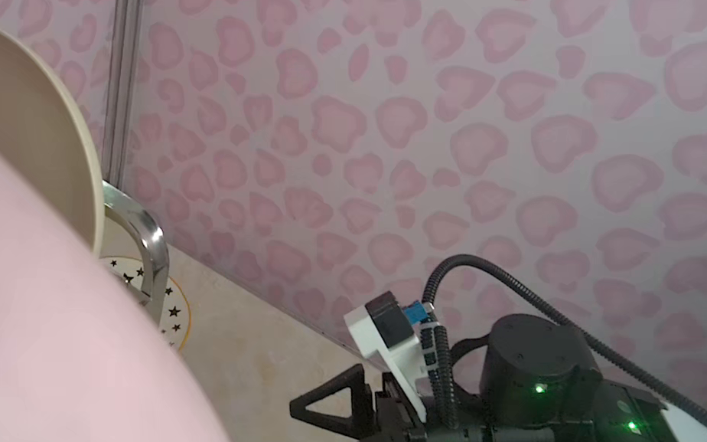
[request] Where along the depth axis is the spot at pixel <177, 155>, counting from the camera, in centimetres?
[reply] roughly 89.1 cm
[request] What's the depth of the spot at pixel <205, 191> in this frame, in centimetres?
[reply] roughly 91.0 cm
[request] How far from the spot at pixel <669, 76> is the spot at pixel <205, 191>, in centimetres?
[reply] roughly 67.6 cm
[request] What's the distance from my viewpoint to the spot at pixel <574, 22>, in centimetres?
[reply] roughly 66.5 cm
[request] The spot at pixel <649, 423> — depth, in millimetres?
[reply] roughly 441 mm
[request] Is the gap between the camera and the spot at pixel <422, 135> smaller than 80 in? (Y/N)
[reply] Y
